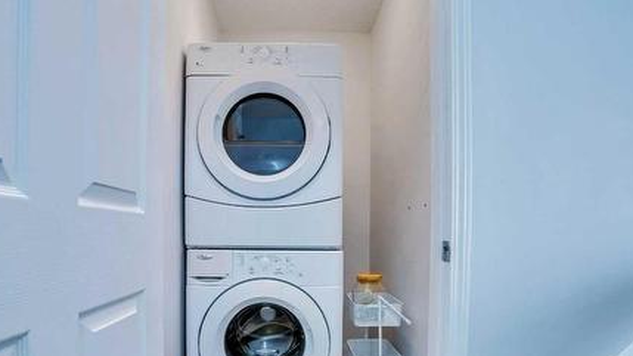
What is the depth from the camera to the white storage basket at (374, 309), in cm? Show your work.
Opposite edges: (351, 317), (406, 317)
Actual size across the view ~ 24.2 cm
Apparent size = 406 - 351 = 55 px
Focal length ~ 380 px
Distance from the camera = focal length * actual size / apparent size = 380 * 24.2 / 55 = 167.2 cm
